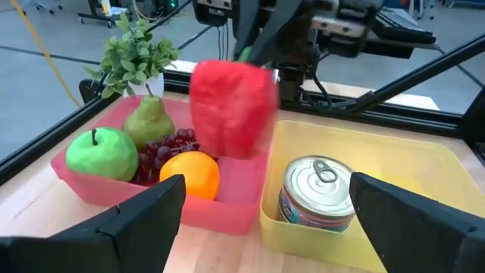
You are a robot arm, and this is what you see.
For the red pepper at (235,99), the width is 6.7 cm.
